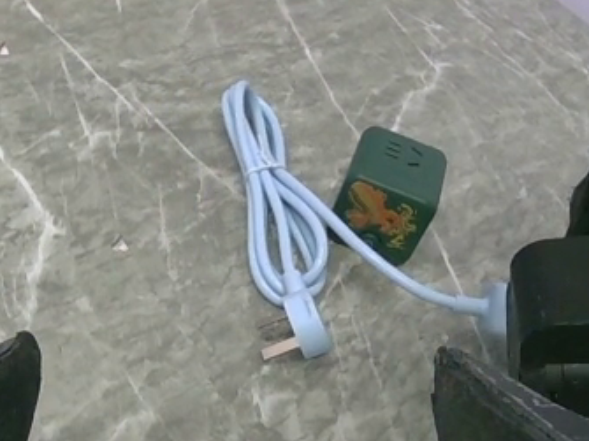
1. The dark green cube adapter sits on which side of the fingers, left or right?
Right
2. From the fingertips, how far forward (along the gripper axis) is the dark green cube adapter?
21.1 cm
